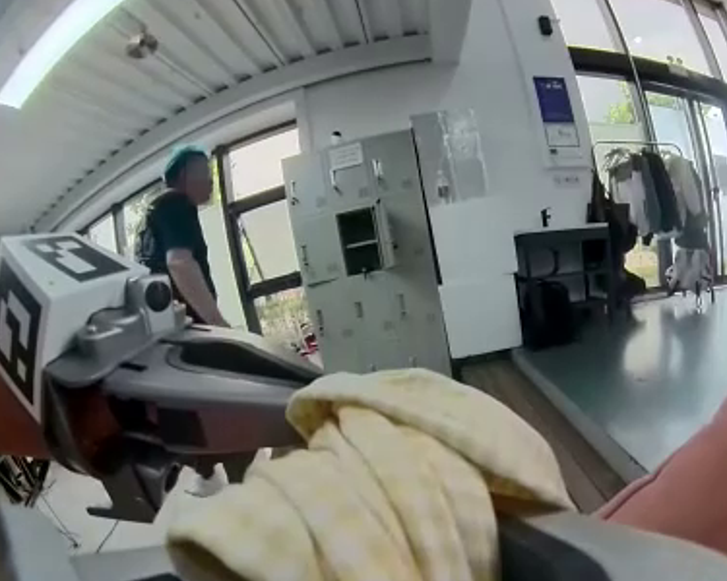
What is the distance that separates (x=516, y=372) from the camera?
1533 millimetres

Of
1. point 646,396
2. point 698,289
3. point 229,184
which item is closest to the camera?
point 646,396

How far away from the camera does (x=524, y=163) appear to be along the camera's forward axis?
2.142 m

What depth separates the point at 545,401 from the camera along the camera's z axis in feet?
3.574

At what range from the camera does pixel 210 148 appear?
9.932 feet

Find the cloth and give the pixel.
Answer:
(382, 537)

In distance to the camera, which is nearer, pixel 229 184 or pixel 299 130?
pixel 299 130

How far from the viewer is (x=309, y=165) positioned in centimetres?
207.3

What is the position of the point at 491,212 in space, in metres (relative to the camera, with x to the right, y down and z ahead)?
(0.794, -0.532, 1.757)

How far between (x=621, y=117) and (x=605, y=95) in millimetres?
284

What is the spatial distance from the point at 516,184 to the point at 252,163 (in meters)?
2.555

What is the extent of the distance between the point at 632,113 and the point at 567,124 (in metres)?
1.205

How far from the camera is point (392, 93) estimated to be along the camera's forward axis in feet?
7.779

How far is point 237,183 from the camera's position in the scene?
10.081 ft

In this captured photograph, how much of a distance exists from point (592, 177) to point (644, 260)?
118.0 centimetres

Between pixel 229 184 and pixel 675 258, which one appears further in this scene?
pixel 229 184

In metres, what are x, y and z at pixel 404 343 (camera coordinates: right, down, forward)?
(0.279, 0.372, 2.026)

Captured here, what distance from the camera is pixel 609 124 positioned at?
220.8 centimetres
